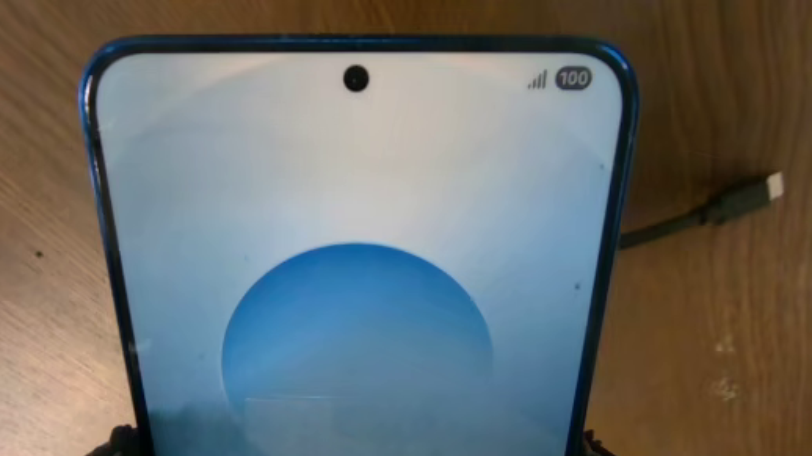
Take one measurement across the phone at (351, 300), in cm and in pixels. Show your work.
True size: about 7.5 cm
Edge pixels: (115, 300), (604, 300)
Size in pixels = 604 - 115 = 489 px
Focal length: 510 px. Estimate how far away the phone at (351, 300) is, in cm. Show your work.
Distance from the camera = focal length * true size / size in pixels = 510 * 7.5 / 489 = 7.8 cm
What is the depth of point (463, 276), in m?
0.075
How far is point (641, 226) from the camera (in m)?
0.179
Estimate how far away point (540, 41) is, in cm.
6.5
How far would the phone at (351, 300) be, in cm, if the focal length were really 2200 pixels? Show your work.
Distance from the camera = focal length * true size / size in pixels = 2200 * 7.5 / 489 = 33.7 cm
